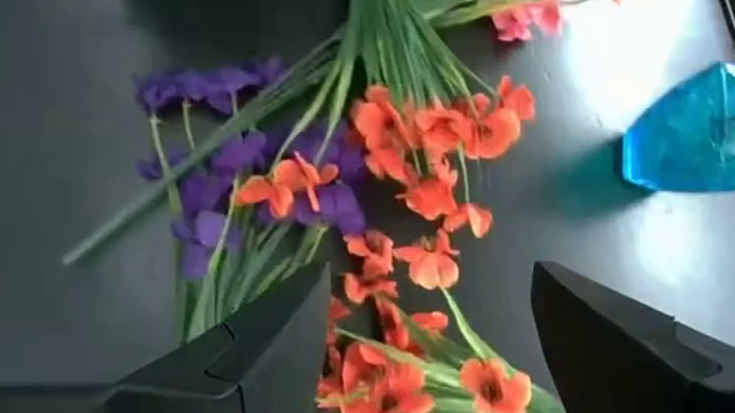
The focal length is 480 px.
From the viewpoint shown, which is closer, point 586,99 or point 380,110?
point 380,110

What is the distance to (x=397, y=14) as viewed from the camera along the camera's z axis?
11.67 inches

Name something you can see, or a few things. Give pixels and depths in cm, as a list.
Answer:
- coral-red blossoms (423, 261): 23.7 cm

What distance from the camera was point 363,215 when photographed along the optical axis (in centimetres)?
29.7

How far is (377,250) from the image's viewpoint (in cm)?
28.5

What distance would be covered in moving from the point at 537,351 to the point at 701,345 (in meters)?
0.27

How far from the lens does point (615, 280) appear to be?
0.34m

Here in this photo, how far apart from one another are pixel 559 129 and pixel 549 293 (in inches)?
11.58

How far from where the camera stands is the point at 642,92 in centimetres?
39.1

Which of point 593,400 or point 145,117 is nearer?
point 593,400

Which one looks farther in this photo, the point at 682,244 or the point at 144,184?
the point at 682,244

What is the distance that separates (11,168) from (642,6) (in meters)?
0.48

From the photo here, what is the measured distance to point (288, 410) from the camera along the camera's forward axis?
77 millimetres

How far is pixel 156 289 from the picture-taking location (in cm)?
25.8

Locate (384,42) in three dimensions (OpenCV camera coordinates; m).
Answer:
(0.011, -0.101, 0.296)

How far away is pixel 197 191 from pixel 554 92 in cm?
26.9

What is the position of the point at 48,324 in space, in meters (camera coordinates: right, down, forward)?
(-0.154, 0.057, 0.241)

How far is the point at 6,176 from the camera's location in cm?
25.2
